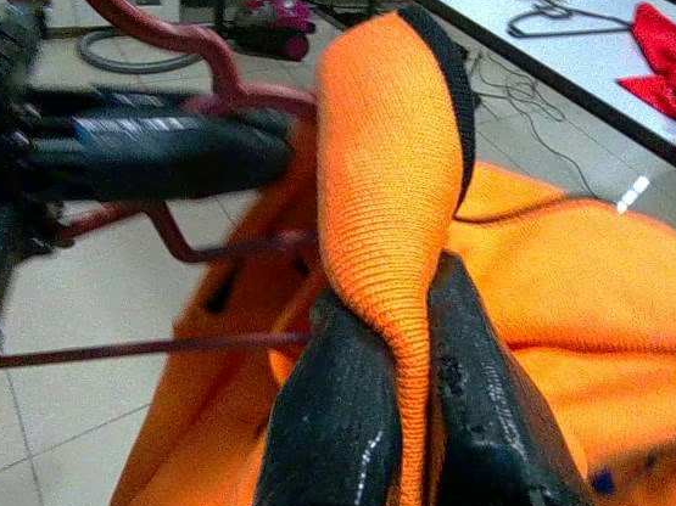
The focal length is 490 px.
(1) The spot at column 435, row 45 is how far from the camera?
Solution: 9.8 cm.
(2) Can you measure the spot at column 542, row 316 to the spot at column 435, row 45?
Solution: 6.3 cm.
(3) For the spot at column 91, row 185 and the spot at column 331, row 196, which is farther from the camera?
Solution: The spot at column 91, row 185.
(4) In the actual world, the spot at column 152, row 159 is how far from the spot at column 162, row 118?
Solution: 1.2 cm.
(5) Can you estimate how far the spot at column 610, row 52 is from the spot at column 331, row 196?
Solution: 86.1 cm.
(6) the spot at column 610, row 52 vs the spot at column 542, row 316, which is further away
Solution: The spot at column 610, row 52.
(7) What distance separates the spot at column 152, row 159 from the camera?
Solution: 13.3 cm.
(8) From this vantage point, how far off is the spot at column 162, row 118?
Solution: 13.5 cm.
